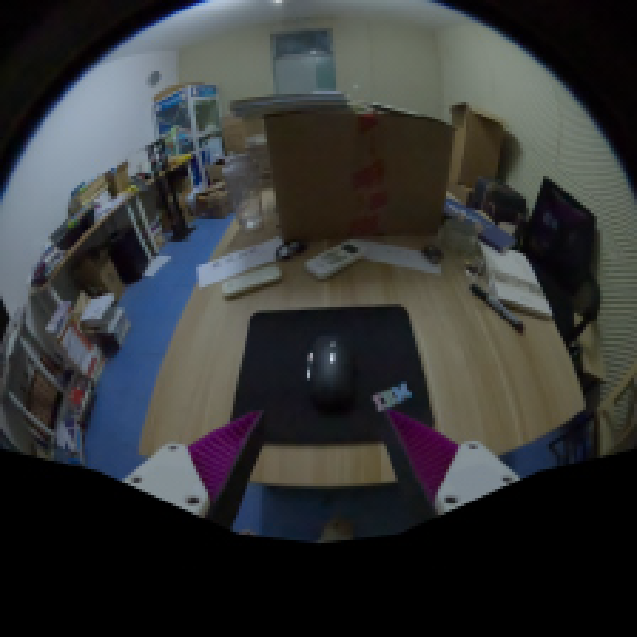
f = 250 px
What's the length of the vector from the pen at [476, 291] to the dark computer mouse at [331, 362]?
34.0 cm
How long is the dark computer mouse at [331, 362]?
9.4 cm
distance camera the large cardboard box at [342, 172]
44.5 cm
